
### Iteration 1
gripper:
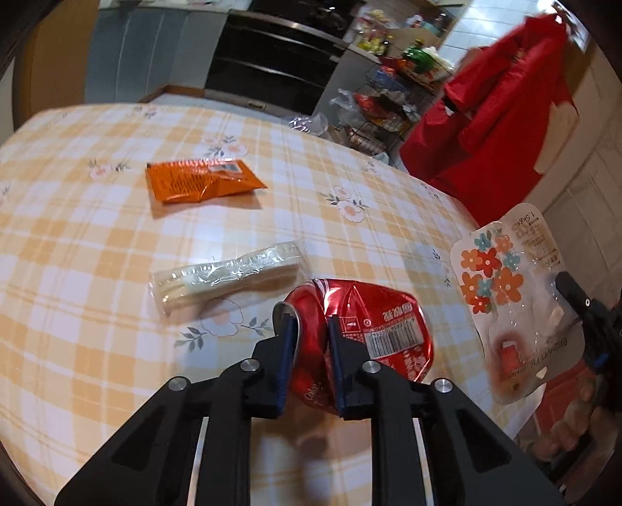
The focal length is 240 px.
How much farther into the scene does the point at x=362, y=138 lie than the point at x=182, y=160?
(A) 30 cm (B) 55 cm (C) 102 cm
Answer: (C)
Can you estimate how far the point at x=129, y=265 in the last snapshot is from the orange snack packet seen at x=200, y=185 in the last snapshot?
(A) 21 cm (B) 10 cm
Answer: (B)

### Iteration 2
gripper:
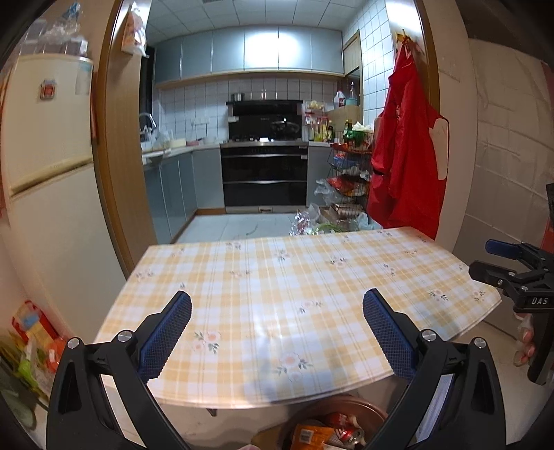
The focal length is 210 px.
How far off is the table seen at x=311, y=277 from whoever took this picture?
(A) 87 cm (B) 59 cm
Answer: (B)
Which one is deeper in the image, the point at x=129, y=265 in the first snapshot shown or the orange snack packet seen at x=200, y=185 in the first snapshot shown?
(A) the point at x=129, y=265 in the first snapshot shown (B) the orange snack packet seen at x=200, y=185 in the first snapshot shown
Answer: (B)
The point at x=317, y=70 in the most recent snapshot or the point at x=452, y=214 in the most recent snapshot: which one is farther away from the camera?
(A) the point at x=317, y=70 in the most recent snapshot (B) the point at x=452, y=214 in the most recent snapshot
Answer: (A)
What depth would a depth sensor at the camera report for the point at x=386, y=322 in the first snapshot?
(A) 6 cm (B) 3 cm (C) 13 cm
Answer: (C)
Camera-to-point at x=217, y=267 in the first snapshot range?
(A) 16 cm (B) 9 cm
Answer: (A)
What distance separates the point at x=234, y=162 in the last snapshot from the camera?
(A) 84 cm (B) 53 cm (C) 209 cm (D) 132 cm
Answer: (C)
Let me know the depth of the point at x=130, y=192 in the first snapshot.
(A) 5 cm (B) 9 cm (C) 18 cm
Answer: (C)
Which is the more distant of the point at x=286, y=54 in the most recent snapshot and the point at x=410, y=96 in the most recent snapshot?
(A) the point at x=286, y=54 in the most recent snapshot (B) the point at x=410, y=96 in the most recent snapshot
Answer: (A)
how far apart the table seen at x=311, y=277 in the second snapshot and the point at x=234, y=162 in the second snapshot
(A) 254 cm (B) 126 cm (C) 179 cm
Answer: (C)
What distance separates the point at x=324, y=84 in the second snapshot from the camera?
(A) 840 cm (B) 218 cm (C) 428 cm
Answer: (B)
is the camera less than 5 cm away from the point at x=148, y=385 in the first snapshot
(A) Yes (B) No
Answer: (B)
